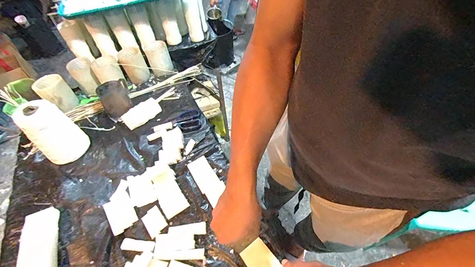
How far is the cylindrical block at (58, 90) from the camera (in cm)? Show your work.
Edge pixels: (41, 77), (69, 110)
True size ~ 16.0 cm
Size in the image = sqrt((69 - 41)**2 + (110 - 77)**2) = 43 px
Focal length ~ 220 px
Distance = focal length * true size / size in the image = 220 * 16.0 / 43 = 81.9 cm
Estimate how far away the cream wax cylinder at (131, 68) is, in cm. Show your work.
Edge pixels: (125, 47), (141, 83)
True size ~ 15.8 cm
Size in the image = sqrt((141 - 125)**2 + (83 - 47)**2) = 39 px
Distance = focal length * true size / size in the image = 220 * 15.8 / 39 = 89.1 cm
